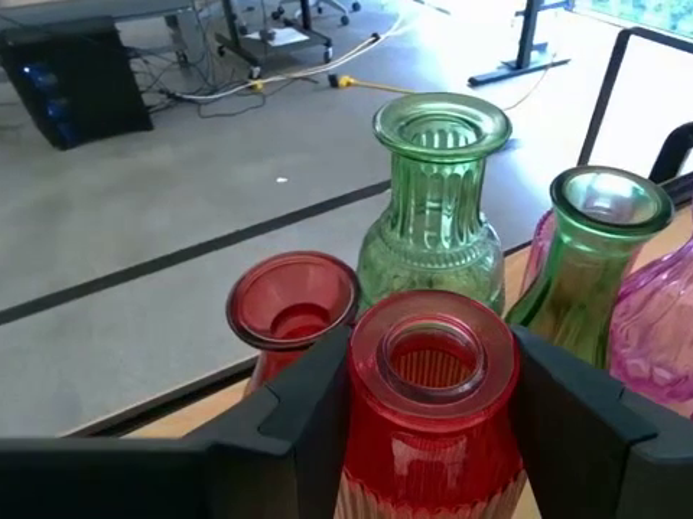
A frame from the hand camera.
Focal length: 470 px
(1) Sliding the red vase at pixel <433, 462> straight sideways in the image until it meets the pink vase at pixel <682, 329>, which direction would it travel: left or right?
A. left B. right
Solution: B
(2) Would it be false to say the green vase at pixel <430, 244> is to the right of the pink vase at pixel <682, 329> from the camera's view?
A. yes B. no
Solution: A
